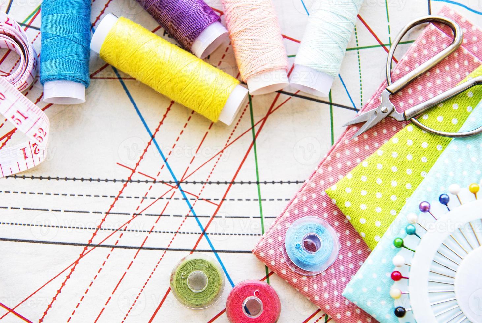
Query: How long do you think the yellow thread spool located at (168,68) is (cm)? No need to be exact.
Result: 6 cm
Query: Hey, how wide's the yellow thread spool located at (168,68) (cm)? No need to be exact.
Result: 2 cm
Query: What distance separates the yellow thread spool located at (168,68) from the camera (cm)? No need to be exact.
Result: 22 cm
Query: Quick one: depth of the straight pin located at (447,248) (cm)? No need to be exact.
Result: 20 cm
